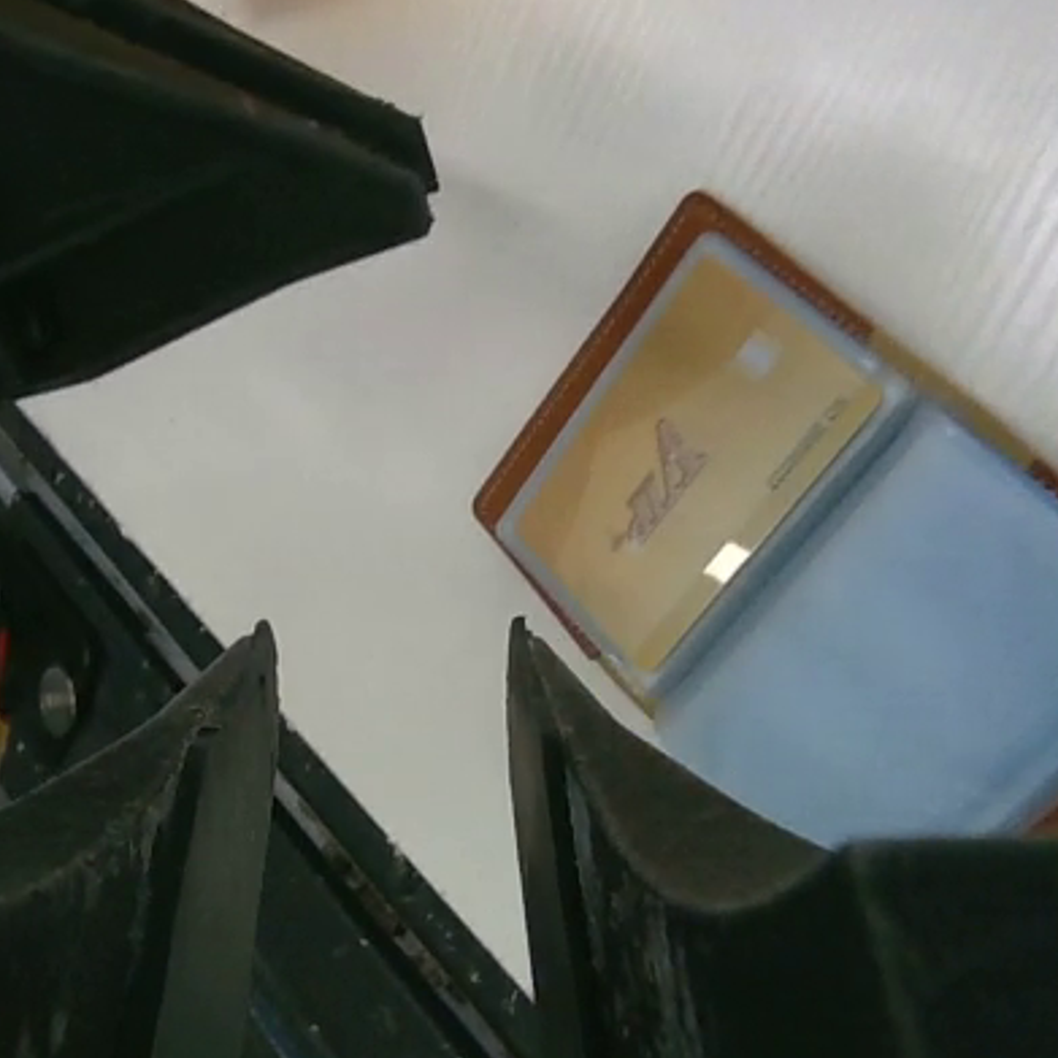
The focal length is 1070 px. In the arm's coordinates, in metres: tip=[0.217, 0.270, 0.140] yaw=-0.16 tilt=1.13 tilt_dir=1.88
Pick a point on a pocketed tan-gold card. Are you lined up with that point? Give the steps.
Pocketed tan-gold card: pixel (731, 404)
Where the gripper would land if lowered vertically: (765, 631)
Gap right in the picture ≈ -0.005 m
Gap up in the picture ≈ 0.051 m
Picture right, in the arm's axes = (cos(yaw), sin(yaw)) = (cos(-0.16), sin(-0.16)) = (0.987, -0.159)
Picture up, in the arm's axes = (-sin(yaw), cos(yaw)) = (0.159, 0.987)
Move = gap right × picture right + gap up × picture up = -0.005 × (0.987, -0.159) + 0.051 × (0.159, 0.987) = (0.003, 0.051) m
New position = tip + move = (0.217, 0.270) + (0.003, 0.051) = (0.220, 0.321) m
Length of the move = √(0.003² + 0.051²) = 0.051 m
Lined up (within 0.02 m)? 0.051 ≥ 0.02, so no
